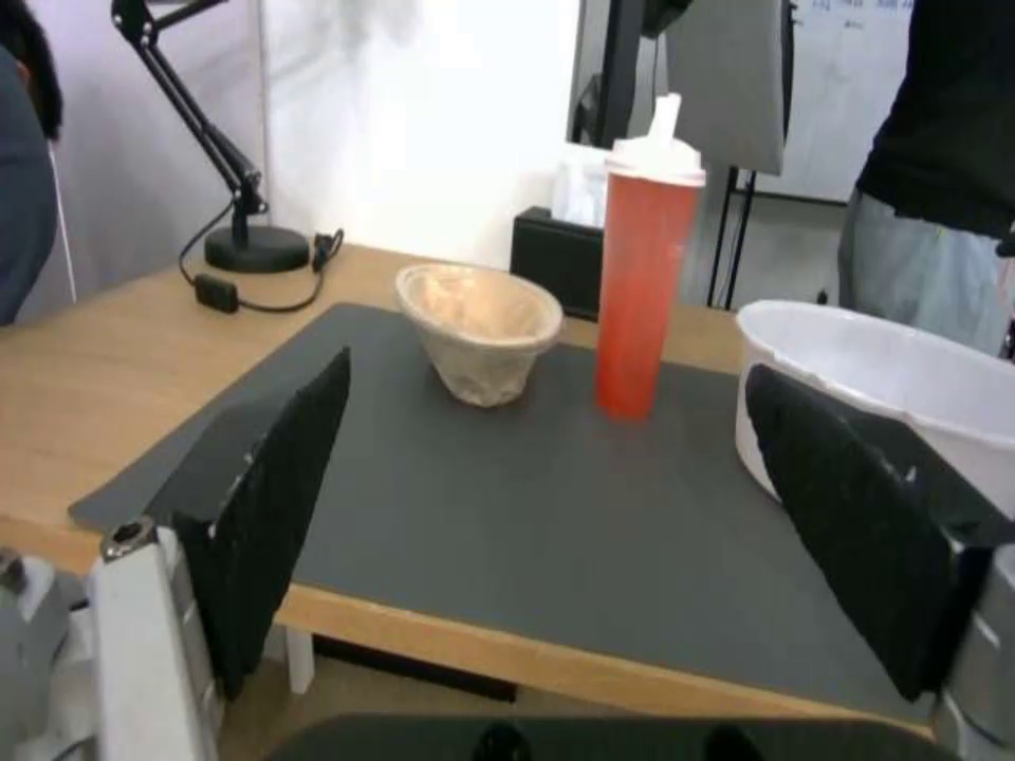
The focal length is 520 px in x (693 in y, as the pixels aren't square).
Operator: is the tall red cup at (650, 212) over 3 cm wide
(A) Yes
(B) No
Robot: A
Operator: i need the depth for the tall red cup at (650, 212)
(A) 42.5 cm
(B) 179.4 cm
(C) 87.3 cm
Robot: A
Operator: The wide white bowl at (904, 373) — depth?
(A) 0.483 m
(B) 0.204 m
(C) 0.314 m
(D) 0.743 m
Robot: A
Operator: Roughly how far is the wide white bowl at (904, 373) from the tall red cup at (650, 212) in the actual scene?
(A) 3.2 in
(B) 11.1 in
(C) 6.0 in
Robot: B
